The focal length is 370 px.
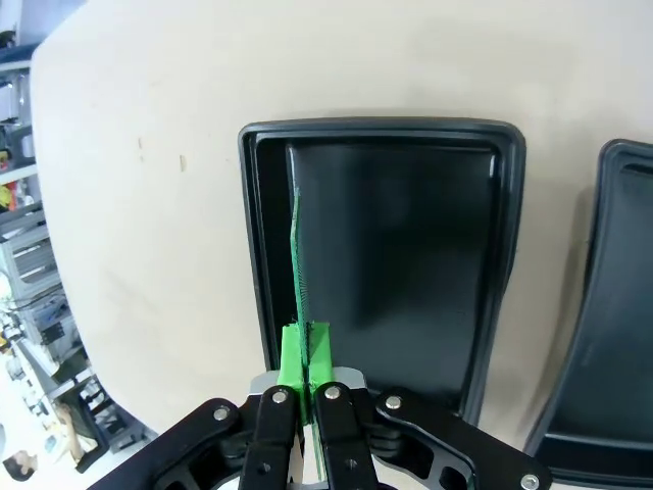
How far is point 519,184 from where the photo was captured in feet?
0.425

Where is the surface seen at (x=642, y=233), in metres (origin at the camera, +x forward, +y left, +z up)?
(0.129, -0.149, 0.009)

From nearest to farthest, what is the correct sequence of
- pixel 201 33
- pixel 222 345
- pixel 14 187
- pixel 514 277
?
pixel 514 277
pixel 201 33
pixel 222 345
pixel 14 187

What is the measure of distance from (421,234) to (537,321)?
0.078m

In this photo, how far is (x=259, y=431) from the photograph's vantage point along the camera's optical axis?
0.288 feet

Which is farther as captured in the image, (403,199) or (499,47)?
(403,199)

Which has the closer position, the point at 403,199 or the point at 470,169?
the point at 470,169

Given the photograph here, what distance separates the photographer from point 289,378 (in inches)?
4.55

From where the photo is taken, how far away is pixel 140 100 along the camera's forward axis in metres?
0.259

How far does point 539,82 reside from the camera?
0.135 meters

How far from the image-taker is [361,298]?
0.709 feet

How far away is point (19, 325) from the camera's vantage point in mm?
1542

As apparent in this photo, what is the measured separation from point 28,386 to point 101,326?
1849mm

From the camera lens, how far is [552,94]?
0.134 metres

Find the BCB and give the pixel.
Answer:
(297,268)

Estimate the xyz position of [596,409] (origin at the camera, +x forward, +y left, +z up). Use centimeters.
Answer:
(16.5, -16.0, -9.4)

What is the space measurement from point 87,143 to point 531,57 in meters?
0.393

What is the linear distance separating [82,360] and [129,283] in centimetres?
223.9
